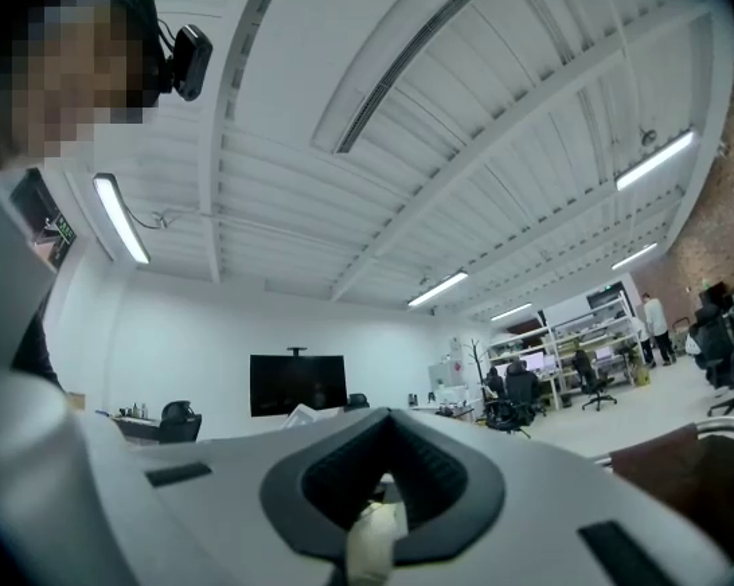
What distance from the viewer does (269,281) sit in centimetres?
323.8

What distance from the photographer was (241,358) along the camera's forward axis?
255.2cm

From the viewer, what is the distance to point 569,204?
1.82m

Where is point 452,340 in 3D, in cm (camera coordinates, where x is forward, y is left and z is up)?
(387.2, -175.0, -98.5)

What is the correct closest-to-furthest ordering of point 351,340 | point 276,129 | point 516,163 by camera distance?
point 276,129
point 516,163
point 351,340

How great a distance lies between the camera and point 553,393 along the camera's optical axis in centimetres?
273.1

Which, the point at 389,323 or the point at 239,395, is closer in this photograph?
the point at 239,395

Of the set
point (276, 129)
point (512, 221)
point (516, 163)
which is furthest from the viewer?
point (512, 221)

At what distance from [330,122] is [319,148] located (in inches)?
15.75

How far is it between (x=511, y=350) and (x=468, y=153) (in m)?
4.33

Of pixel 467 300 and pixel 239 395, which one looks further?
pixel 467 300

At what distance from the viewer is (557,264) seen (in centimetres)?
288.6

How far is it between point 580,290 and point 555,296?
1.831ft

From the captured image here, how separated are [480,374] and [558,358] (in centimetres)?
228.4

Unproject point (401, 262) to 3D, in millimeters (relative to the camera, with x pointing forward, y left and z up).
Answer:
(3004, -510, 459)

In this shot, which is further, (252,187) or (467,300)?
(467,300)

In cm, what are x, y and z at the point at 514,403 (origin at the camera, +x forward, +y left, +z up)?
(186.3, -174.7, -134.1)

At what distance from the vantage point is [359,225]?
229.6cm

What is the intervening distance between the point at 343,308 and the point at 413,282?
128.8 centimetres

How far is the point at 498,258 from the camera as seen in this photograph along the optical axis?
2.75 meters

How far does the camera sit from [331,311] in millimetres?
3350

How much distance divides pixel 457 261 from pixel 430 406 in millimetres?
2320

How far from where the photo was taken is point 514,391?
81.76 inches
